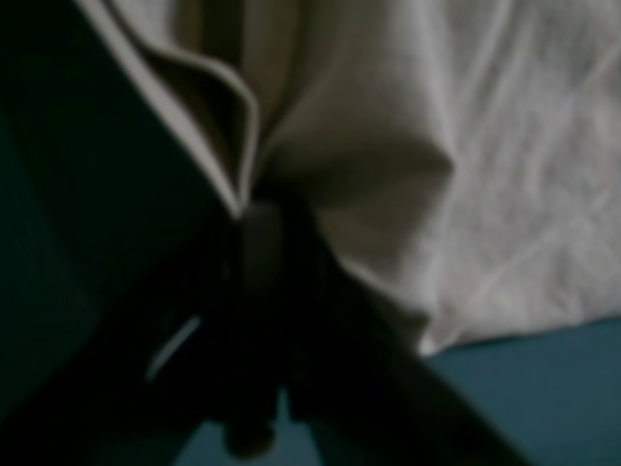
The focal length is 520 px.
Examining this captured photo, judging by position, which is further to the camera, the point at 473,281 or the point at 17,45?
the point at 473,281

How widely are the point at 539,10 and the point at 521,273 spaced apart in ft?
0.22

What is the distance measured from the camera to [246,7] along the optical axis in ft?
0.34

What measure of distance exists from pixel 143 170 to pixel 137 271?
20 millimetres

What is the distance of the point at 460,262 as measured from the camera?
0.14m

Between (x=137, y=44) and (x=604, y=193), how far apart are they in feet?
0.42

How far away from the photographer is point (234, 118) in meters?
0.10

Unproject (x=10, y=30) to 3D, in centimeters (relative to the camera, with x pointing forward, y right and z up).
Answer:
(8.9, -5.3, 3.6)

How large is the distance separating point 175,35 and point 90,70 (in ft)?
0.06

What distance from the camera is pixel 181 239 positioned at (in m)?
0.10

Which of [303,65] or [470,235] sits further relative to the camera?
[470,235]

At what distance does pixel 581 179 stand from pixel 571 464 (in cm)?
8.7

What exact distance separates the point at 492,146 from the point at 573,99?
0.095 feet

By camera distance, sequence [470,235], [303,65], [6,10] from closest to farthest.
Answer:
1. [6,10]
2. [303,65]
3. [470,235]

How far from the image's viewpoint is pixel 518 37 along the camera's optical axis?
5.39 inches

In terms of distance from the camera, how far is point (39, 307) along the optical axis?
94 millimetres

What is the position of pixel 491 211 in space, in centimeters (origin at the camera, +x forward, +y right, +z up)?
(13.9, 4.6, 0.5)

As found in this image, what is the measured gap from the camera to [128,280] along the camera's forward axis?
0.323 ft

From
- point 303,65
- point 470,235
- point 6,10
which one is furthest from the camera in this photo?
point 470,235

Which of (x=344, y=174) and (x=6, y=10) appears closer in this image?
(x=6, y=10)

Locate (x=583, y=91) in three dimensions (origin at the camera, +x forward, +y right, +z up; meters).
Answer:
(0.148, 0.071, 0.037)

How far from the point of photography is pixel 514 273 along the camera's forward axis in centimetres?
14.3

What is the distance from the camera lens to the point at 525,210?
0.469ft
